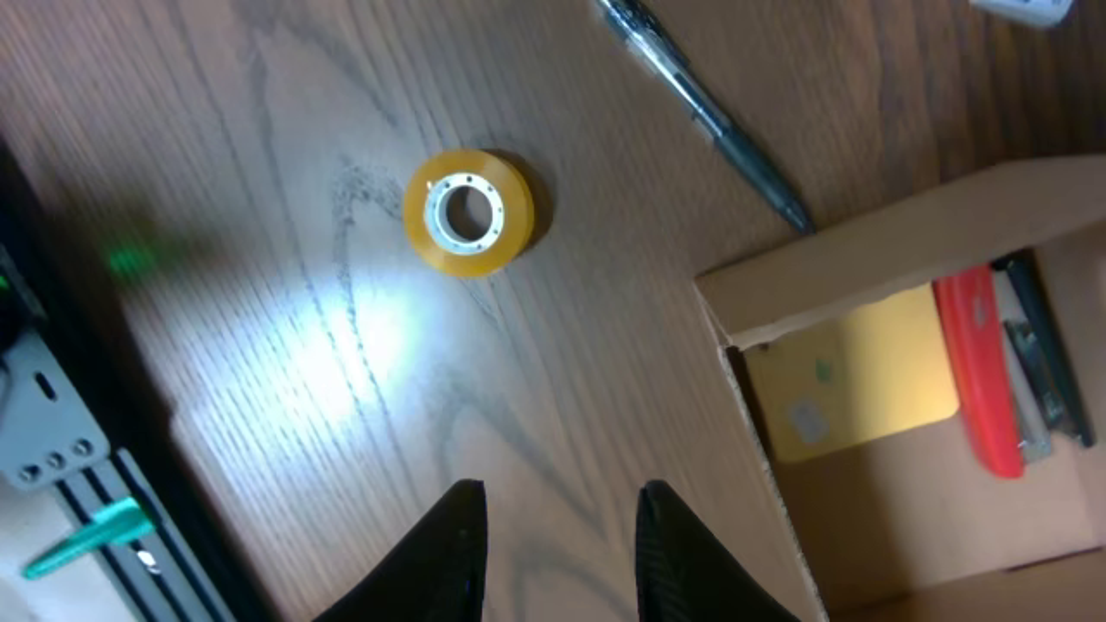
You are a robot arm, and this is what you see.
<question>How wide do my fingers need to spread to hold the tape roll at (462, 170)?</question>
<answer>~0.056 m</answer>
